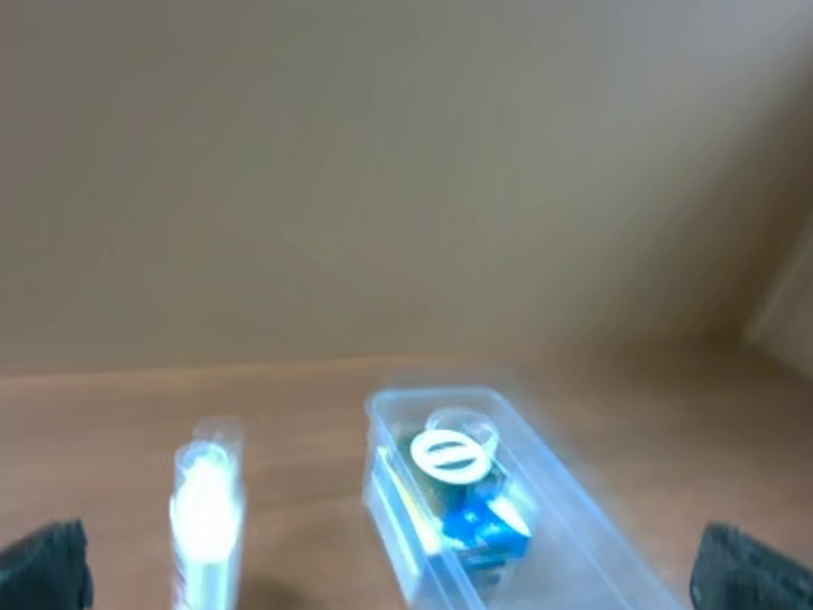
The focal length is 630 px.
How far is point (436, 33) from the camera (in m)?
0.585
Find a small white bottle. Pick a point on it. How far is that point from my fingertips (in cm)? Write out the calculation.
Where the fingertips would meet: at (389, 553), depth ≈ 9.5 cm
Small white bottle: at (210, 500), depth ≈ 36.1 cm
Ahead = object depth - fingertip depth = 36.1 - 9.5 = 26.6 cm
Right of the fingertips ≈ -10.6 cm
Down from the fingertips ≈ 6.4 cm
Total distance = sqrt(ahead^2 + right^2 + down^2) = sqrt(26.6^2 + (-10.6)^2 + 6.4^2) = 29.3 cm
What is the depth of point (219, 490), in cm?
36.4
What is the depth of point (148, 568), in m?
0.450
